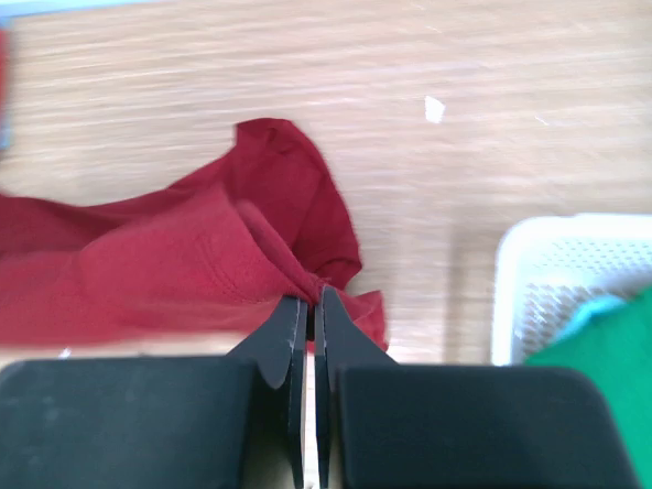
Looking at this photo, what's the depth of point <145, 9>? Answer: ~57.1 centimeters
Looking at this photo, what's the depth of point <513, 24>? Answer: ~49.3 centimeters
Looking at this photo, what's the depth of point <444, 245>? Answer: ~47.0 centimeters
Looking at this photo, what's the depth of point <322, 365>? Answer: ~8.2 centimeters
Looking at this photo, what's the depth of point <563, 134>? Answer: ~46.7 centimeters
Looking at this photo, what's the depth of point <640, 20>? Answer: ~47.2 centimeters
